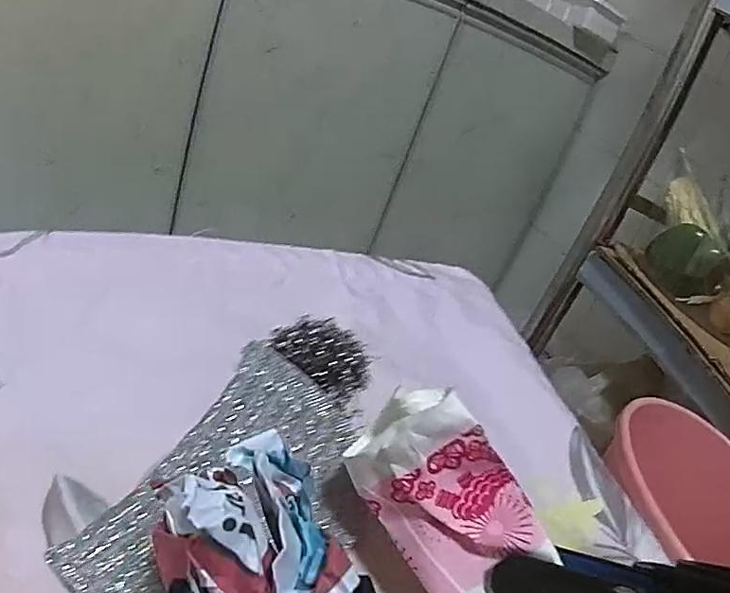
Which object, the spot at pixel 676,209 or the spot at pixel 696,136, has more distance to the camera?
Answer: The spot at pixel 696,136
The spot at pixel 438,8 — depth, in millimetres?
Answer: 932 millimetres
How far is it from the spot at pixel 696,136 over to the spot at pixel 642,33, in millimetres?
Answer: 265 millimetres
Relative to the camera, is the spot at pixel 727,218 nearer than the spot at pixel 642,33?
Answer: Yes
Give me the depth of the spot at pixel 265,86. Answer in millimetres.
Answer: 907 millimetres
